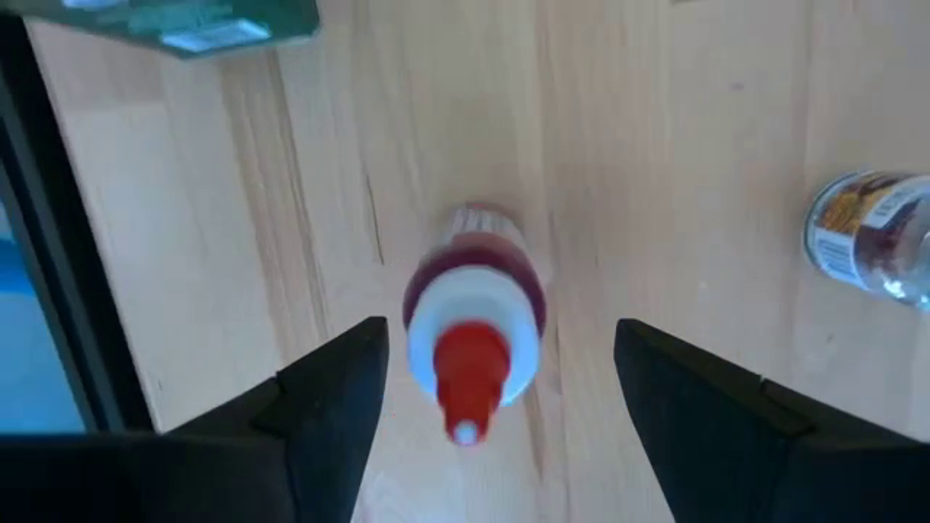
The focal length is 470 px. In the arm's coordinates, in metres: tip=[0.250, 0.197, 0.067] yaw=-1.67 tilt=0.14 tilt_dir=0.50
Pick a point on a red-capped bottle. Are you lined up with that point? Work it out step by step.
Red-capped bottle: at (472, 315)
Spot straight below the gripper: (508, 339)
Offset right in the picture: about -0.007 m
Offset up in the picture: about 0.013 m
Picture right, in the arm's axes = (cos(yaw), sin(yaw)) = (cos(-1.67), sin(-1.67)) = (-0.099, -0.995)
Picture up, in the arm's axes = (-sin(yaw), cos(yaw)) = (0.995, -0.099)
Move = offset right * picture right + offset up * picture up = -0.007 * (-0.099, -0.995) + 0.013 * (0.995, -0.099) = (0.014, 0.006) m
New position = tip + move = (0.250, 0.197) + (0.014, 0.006) = (0.264, 0.203) m
Length of the move = sqrt(0.014^2 + 0.006^2) = 0.015 m
Lined up (within 0.02 m)? 0.015 < 0.02, so yes
